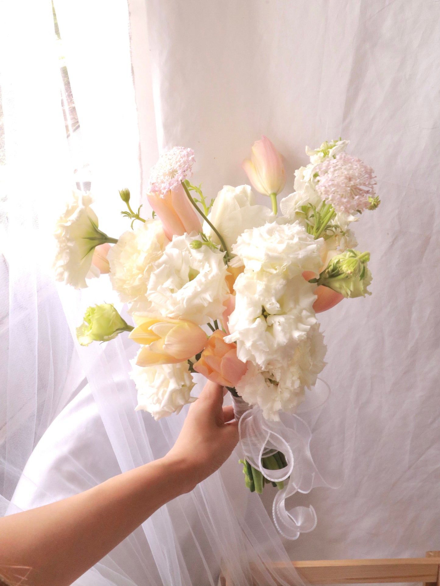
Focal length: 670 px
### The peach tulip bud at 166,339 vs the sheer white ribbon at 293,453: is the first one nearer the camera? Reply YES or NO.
YES

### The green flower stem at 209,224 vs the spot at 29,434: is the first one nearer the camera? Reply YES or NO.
YES

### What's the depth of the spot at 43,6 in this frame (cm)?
68.4 centimetres

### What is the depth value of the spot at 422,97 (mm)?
785 millimetres

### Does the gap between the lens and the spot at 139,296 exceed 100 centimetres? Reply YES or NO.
NO

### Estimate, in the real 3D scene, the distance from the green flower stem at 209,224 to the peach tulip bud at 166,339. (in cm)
12.2 centimetres

